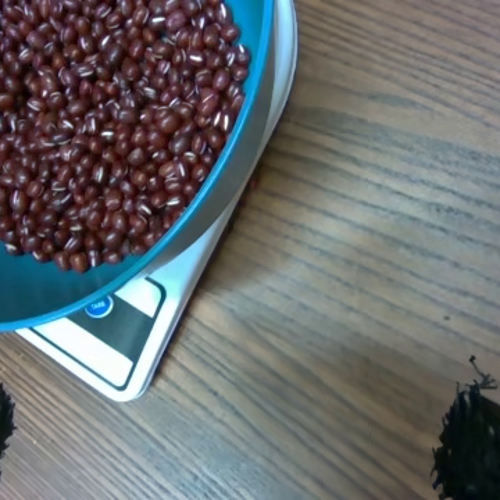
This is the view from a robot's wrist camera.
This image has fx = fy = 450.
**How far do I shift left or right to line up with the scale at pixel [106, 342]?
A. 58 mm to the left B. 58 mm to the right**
A.

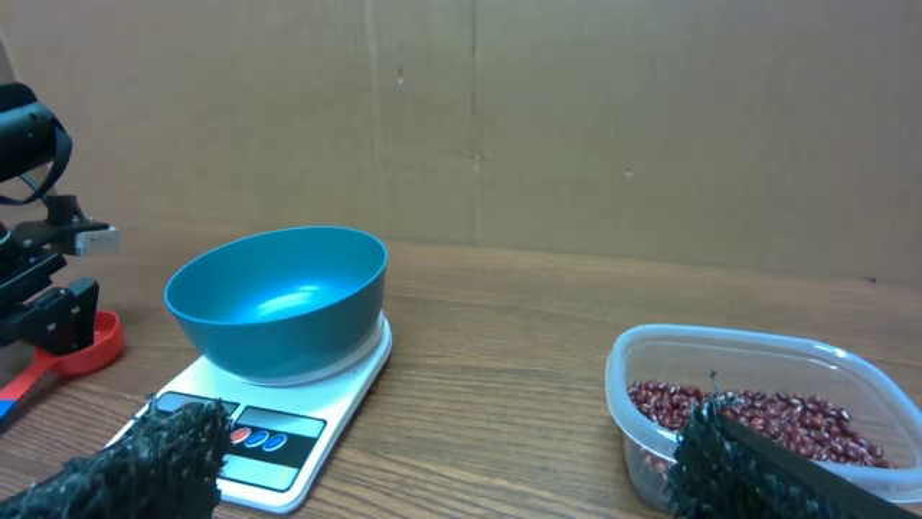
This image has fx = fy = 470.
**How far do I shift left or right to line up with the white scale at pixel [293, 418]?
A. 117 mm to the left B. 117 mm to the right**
A.

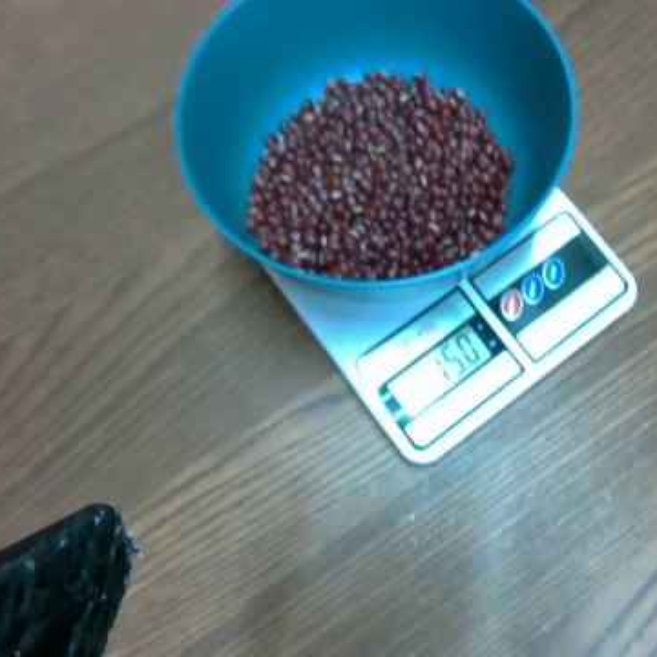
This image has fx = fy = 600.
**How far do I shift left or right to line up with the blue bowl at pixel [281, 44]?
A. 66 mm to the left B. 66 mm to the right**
A.

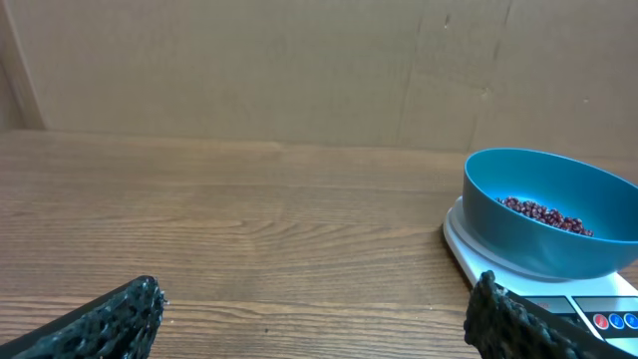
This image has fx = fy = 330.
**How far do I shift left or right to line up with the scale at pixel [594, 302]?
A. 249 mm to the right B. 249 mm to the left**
A.

